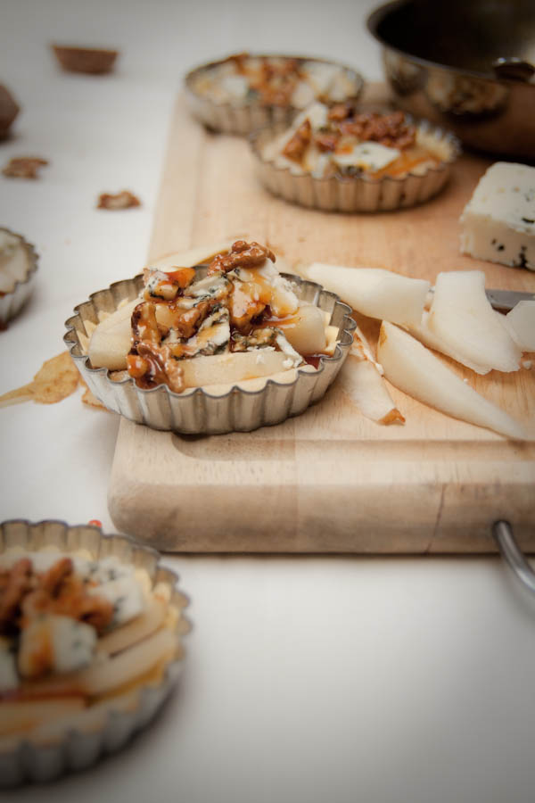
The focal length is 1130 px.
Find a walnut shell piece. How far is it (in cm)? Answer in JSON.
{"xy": [85, 59], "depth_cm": 80.5}
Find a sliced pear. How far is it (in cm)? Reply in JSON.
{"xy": [438, 384], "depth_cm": 40.5}
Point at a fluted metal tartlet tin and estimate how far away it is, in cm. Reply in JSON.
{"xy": [200, 400], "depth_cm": 37.8}
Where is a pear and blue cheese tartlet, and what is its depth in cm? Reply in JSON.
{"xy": [212, 344], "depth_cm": 38.9}
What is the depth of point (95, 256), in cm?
56.2
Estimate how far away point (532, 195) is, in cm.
50.5
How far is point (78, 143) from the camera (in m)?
0.702
